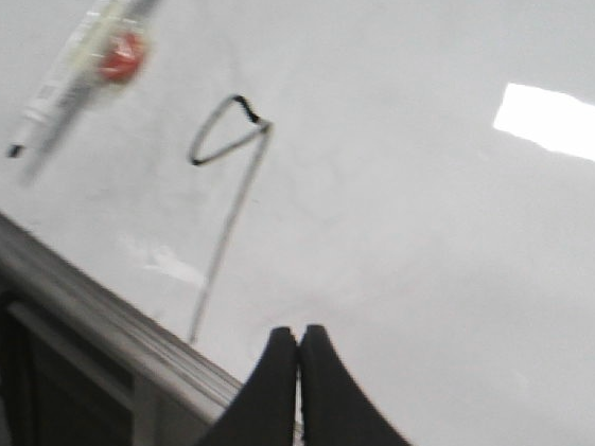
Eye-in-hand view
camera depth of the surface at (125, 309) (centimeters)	24
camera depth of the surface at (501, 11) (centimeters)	22
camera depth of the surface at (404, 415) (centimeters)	19
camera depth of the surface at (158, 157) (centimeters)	26
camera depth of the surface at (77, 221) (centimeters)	26
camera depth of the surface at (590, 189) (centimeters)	19
